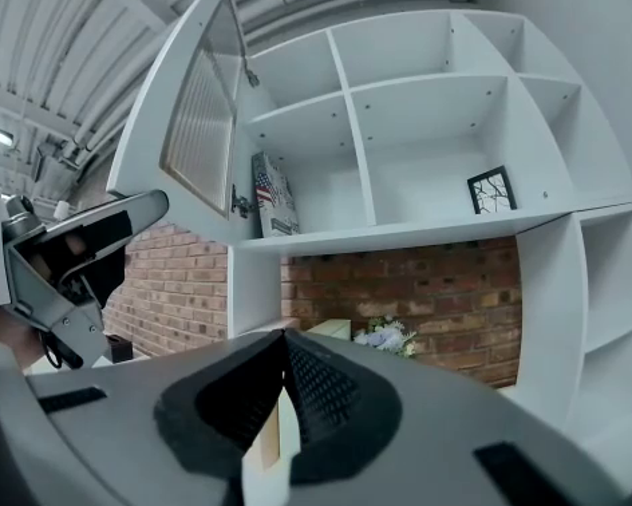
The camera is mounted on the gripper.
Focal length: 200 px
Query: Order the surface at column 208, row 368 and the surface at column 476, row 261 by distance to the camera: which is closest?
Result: surface at column 208, row 368
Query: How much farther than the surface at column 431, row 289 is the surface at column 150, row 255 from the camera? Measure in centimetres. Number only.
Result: 33.6
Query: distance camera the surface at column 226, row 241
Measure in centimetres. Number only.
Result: 37.5
